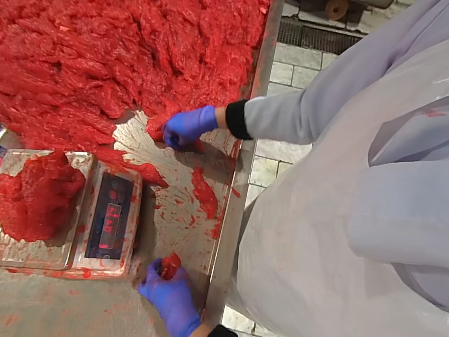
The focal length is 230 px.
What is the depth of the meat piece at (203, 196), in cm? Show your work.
Edges: (193, 170), (215, 217)
Actual size ≈ 12.5 cm
Size in pixels = √((215 - 193)² + (217 - 170)²) = 52 px
Depth = focal length · actual size / size in pixels = 230 · 12.5 / 52 = 55.3 cm
